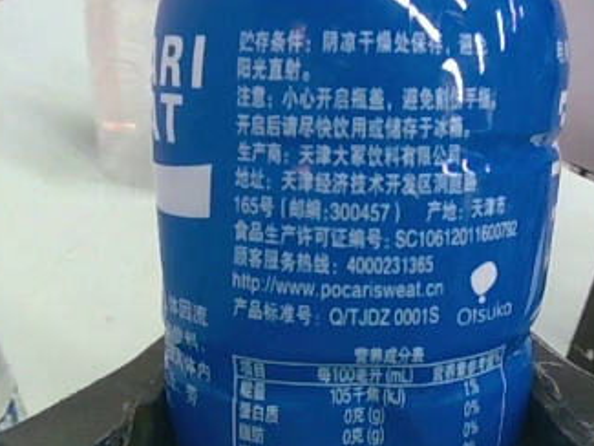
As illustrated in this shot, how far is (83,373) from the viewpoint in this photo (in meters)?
0.517

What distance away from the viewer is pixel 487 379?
0.092 meters

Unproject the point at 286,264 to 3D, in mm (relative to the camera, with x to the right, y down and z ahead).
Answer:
(-1, 5, 84)

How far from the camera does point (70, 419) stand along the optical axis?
92 millimetres

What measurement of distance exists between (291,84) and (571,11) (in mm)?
722

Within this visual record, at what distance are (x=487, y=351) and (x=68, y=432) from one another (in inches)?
2.07

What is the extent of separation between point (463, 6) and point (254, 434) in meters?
0.057

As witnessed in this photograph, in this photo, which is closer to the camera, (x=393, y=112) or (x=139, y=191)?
(x=393, y=112)

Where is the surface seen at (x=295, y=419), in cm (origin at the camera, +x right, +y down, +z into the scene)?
(0.0, 2.4, 8.7)

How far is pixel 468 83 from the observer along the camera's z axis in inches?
3.18

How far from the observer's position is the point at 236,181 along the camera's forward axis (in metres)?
0.084

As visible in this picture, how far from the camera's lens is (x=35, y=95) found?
723 mm

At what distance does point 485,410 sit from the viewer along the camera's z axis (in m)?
0.092

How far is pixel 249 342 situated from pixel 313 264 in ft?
0.043

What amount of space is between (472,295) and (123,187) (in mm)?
591

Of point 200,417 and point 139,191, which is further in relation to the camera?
point 139,191

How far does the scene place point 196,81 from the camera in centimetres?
8.5

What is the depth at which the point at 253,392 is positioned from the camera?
0.088m

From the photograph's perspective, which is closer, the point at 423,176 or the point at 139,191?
the point at 423,176

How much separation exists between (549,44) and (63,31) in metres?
0.794

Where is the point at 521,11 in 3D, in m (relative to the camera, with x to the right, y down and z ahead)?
(0.027, -0.025, 0.084)
